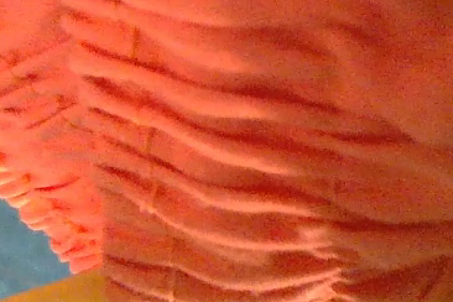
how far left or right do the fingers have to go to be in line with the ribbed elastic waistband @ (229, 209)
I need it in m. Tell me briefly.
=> Looks like 0.008 m to the left.
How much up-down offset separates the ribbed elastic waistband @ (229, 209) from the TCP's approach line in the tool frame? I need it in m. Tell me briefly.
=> Looks like 0.029 m up.
